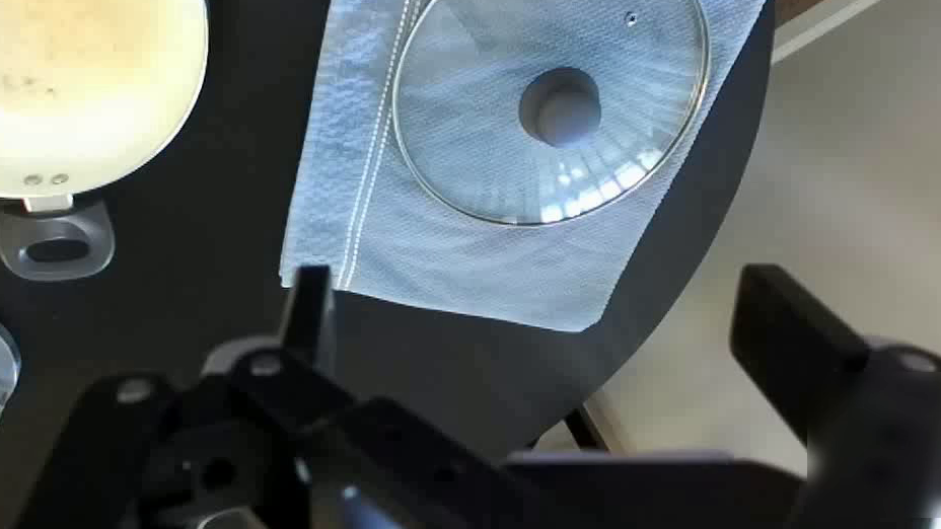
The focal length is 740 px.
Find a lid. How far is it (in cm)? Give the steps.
Location: (553, 66)
Endpoints: (393, 115), (708, 36)
Size in pixels = sqrt((708 - 393)**2 + (115 - 36)**2) = 325 px
Real size ~ 26.3 cm
Depth = focal length * real size / size in pixels = 740 * 26.3 / 325 = 59.9 cm
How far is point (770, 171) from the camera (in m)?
1.337
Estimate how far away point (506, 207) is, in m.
0.673
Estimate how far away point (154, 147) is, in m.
0.535
